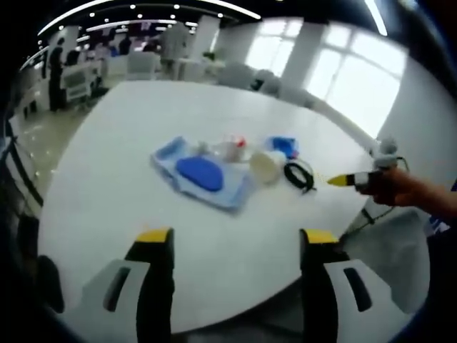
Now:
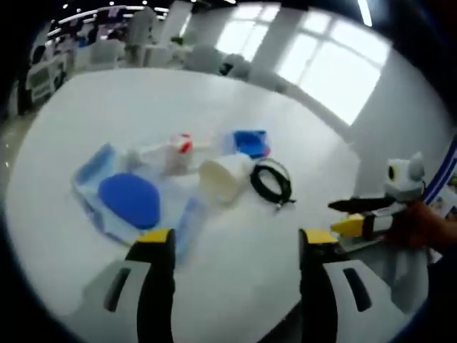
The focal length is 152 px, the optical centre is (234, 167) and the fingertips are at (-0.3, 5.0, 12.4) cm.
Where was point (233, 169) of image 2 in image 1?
[275, 160]
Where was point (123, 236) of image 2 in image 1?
[197, 194]
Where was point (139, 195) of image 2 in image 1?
[209, 171]
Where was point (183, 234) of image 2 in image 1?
[240, 196]
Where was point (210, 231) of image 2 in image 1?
[256, 199]
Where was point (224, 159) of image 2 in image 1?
[269, 153]
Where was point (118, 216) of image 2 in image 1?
[193, 182]
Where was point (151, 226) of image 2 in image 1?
[217, 189]
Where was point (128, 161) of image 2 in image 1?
[199, 149]
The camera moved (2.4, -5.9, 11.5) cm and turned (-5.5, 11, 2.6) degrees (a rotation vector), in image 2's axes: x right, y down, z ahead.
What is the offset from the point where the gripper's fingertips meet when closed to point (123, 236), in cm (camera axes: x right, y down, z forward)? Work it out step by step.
Same point in image 1: (197, 194)
Lens distortion: too large to triangulate
Depth by eye ≈ 13.9 cm
Right of the camera ≈ -14.1 cm
Down from the camera ≈ 8.8 cm
From the fingertips = (right, down, depth) - fingertips = (-14.1, 8.8, 13.9) - (-0.3, 5.0, 12.4) = (-13.8, 3.8, 1.5) cm
Between the fingers? no
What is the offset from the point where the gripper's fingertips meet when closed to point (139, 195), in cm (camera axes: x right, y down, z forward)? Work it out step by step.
Same point in image 1: (209, 171)
Lens distortion: too large to triangulate
Depth by eye ≈ 18.6 cm
Right of the camera ≈ -13.7 cm
Down from the camera ≈ 4.0 cm
From the fingertips = (right, down, depth) - fingertips = (-13.7, 4.0, 18.6) - (-0.3, 5.0, 12.4) = (-13.4, -1.0, 6.2) cm
Between the fingers? no
